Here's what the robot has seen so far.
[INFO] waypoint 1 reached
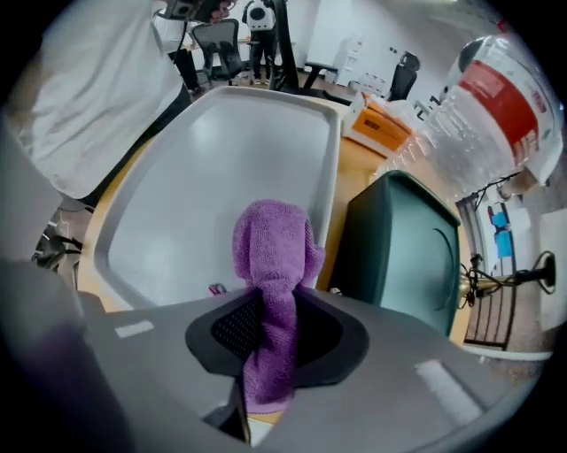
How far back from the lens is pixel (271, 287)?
around 9.5 cm
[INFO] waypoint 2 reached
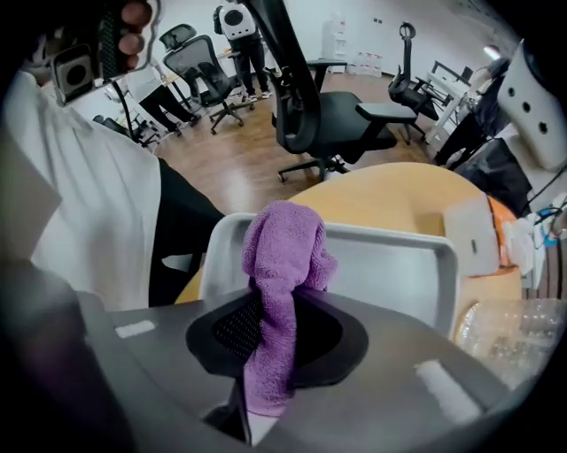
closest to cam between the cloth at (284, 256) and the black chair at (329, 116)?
the cloth
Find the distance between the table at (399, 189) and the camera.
around 13.9 cm
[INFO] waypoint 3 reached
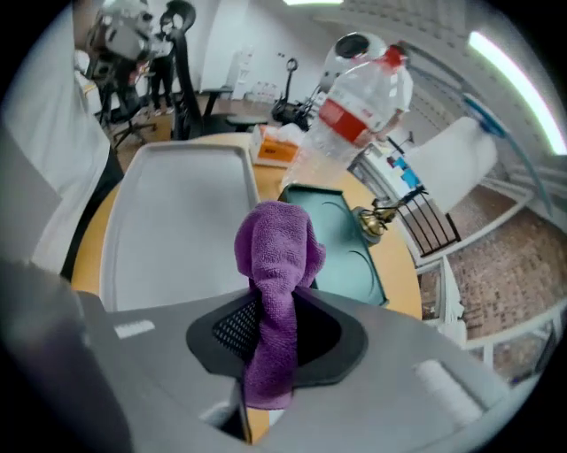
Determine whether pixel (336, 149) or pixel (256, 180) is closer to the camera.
pixel (336, 149)
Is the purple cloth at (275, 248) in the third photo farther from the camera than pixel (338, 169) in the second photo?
no
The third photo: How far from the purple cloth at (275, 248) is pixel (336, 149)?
around 17.4 cm
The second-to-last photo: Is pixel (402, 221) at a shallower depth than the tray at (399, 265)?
no
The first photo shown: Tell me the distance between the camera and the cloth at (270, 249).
around 10.1 cm
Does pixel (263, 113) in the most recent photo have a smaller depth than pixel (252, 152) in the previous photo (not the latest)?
no
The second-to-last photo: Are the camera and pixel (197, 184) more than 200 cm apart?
no
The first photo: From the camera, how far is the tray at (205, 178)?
around 14.7 cm
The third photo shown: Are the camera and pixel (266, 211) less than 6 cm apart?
no
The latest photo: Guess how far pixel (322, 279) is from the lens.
around 16.2 cm
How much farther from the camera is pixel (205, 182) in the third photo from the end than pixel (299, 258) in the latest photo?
4.5 cm
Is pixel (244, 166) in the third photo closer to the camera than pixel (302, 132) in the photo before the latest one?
yes
